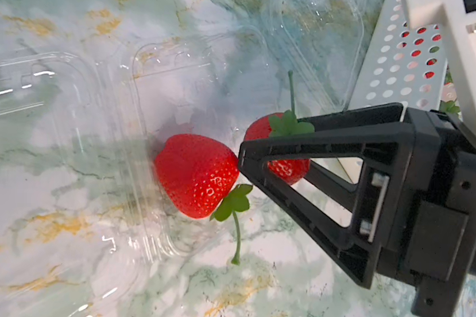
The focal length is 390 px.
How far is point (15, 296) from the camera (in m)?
0.158
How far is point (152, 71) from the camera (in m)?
0.211
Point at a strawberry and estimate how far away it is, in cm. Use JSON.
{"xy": [195, 163], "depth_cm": 19.6}
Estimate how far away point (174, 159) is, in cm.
19.9
